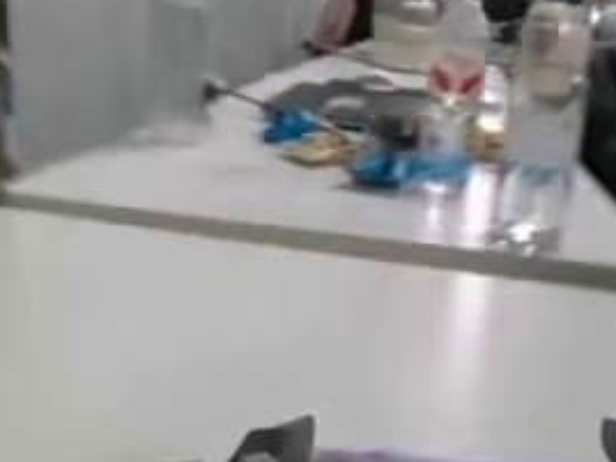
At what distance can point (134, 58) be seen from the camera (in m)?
2.76

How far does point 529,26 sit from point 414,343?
1.063 ft

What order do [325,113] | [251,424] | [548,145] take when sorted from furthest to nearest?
[325,113], [548,145], [251,424]

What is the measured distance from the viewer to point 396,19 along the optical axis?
215.1 centimetres

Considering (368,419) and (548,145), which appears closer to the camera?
(368,419)

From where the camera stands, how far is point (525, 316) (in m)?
0.49

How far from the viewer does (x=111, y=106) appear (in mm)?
2641

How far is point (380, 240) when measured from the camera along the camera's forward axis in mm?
635

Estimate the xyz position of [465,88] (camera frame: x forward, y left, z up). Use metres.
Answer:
(0.775, -0.164, 0.147)

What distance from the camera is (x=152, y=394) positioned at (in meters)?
0.38

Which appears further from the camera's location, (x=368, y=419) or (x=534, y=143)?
(x=534, y=143)

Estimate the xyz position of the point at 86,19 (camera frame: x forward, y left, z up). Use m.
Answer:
(2.394, 0.651, 0.630)

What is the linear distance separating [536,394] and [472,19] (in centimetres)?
49.1

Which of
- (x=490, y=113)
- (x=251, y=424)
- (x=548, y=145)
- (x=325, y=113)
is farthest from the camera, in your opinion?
(x=490, y=113)

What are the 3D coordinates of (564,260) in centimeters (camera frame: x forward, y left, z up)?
(61.5, -21.6, -2.5)

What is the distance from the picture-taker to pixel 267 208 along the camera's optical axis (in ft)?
2.31

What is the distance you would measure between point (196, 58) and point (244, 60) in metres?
3.21

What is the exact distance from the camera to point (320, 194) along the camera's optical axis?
76.7cm

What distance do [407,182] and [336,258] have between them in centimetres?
27.1

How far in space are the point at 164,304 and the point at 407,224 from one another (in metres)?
0.27

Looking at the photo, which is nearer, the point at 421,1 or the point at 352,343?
the point at 352,343

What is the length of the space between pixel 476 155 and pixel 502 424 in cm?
68.4

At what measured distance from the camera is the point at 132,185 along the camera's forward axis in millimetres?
740
